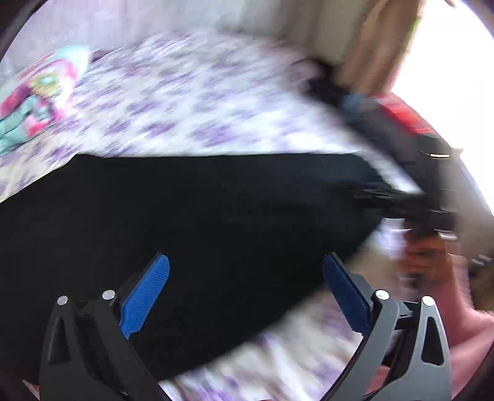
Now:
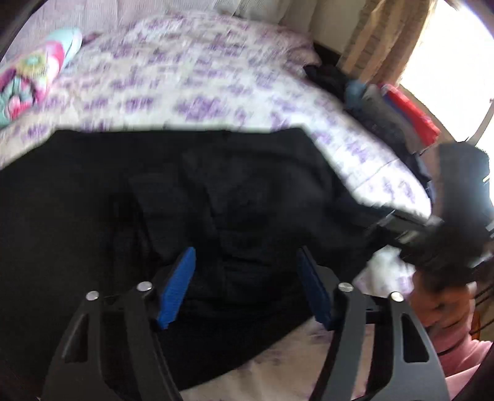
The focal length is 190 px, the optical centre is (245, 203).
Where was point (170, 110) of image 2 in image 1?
[186, 137]
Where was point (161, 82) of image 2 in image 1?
[174, 108]
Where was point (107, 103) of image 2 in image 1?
[126, 128]
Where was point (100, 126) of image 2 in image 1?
[122, 151]
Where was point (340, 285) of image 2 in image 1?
on the gripper
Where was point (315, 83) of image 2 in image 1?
[314, 99]
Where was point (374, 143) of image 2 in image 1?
[369, 155]
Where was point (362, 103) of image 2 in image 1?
[359, 117]
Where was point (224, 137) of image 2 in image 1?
[235, 163]
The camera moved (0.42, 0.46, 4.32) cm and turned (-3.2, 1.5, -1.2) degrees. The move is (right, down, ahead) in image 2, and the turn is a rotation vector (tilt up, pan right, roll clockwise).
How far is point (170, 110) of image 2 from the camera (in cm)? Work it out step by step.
Match in image 1: (186, 137)
Lens distortion: too large to triangulate
Depth ≈ 20.8 cm
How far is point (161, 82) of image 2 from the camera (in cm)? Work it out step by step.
Match in image 1: (174, 108)
Lens distortion: too large to triangulate
Depth ≈ 24.7 cm
